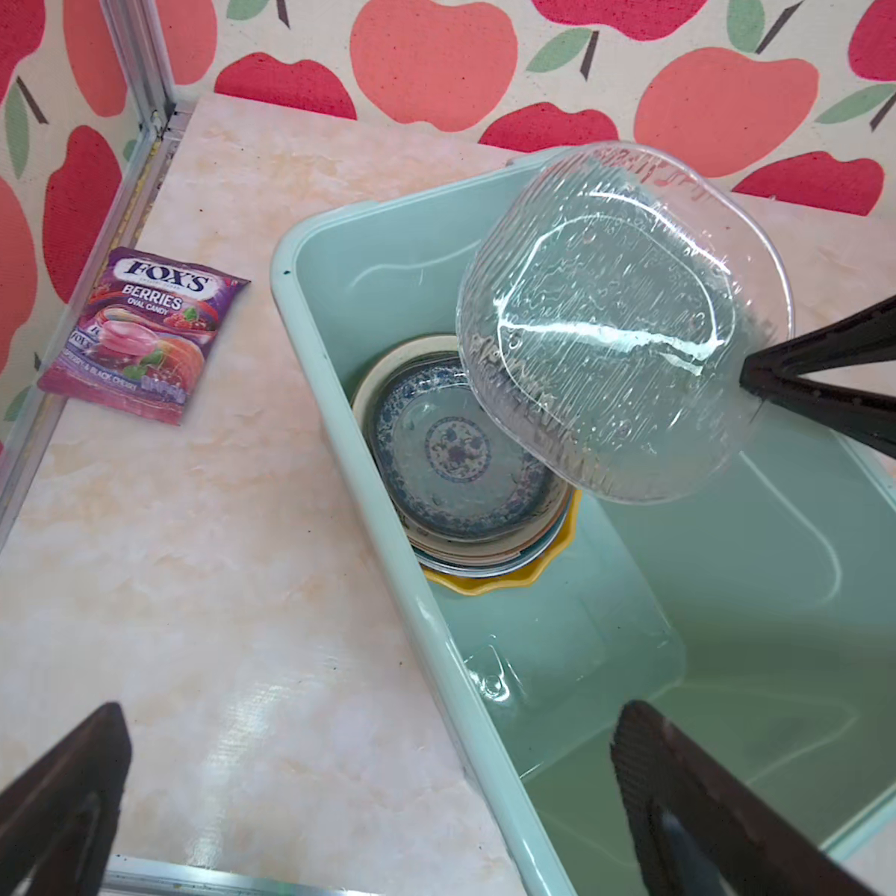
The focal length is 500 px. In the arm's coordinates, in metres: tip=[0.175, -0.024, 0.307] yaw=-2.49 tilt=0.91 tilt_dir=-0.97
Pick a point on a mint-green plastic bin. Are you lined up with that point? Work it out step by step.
Mint-green plastic bin: pixel (776, 605)
Spot straight below the gripper: (339, 701)
Gap right in the picture ~ 0.277 m
Gap up in the picture ~ 0.052 m
Picture right, in the arm's axes = (cos(yaw), sin(yaw)) = (cos(-2.49), sin(-2.49)) = (-0.795, -0.606)
Picture up, in the arm's axes = (-sin(yaw), cos(yaw)) = (0.606, -0.795)
Move = gap right * picture right + gap up * picture up = 0.277 * (-0.795, -0.606) + 0.052 * (0.606, -0.795) = (-0.189, -0.209) m
Target = tip + move = (0.175, -0.024) + (-0.189, -0.209) = (-0.014, -0.233) m
Length of the move = sqrt((-0.189)**2 + (-0.209)**2) = 0.282 m
Lined up (within 0.02 m)? 0.282 >= 0.02, so no
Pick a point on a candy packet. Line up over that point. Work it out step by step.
Candy packet: pixel (128, 362)
Spot straight below the gripper: (339, 701)
Gap right in the picture ~ -0.185 m
Gap up in the picture ~ 0.244 m
Picture right, in the arm's axes = (cos(yaw), sin(yaw)) = (cos(-2.49), sin(-2.49)) = (-0.795, -0.606)
Picture up, in the arm's axes = (-sin(yaw), cos(yaw)) = (0.606, -0.795)
Move = gap right * picture right + gap up * picture up = -0.185 * (-0.795, -0.606) + 0.244 * (0.606, -0.795) = (0.295, -0.082) m
Target = tip + move = (0.175, -0.024) + (0.295, -0.082) = (0.470, -0.106) m
Length of the move = sqrt(0.295**2 + (-0.082)**2) = 0.306 m
Lined up before the move (within 0.02 m)? 0.306 >= 0.02, so no
